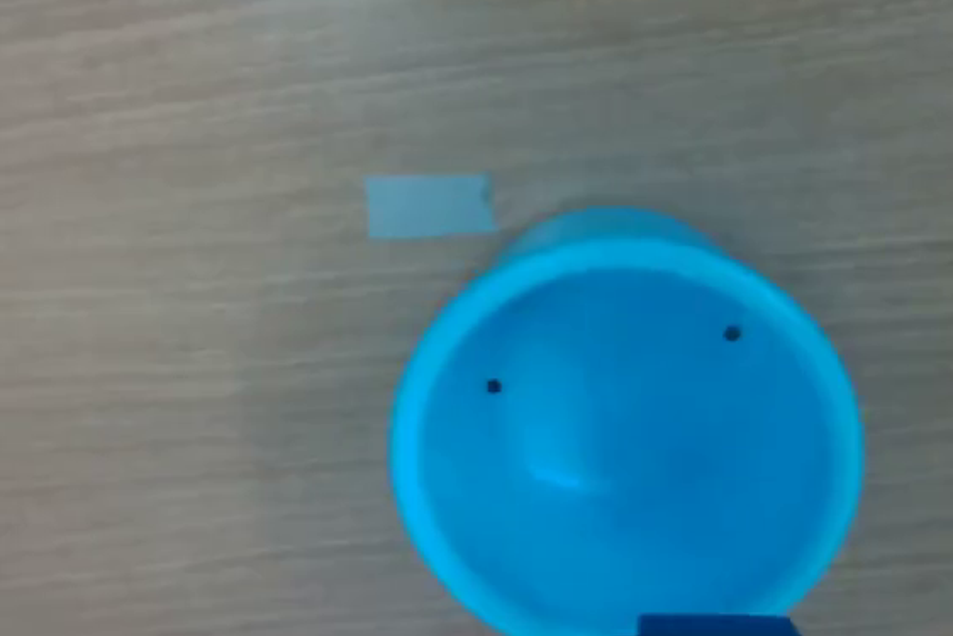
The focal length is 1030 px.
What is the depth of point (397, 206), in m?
0.278
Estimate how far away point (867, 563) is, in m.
0.308
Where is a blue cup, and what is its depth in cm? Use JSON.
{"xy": [628, 438], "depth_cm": 29.2}
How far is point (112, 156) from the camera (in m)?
0.277
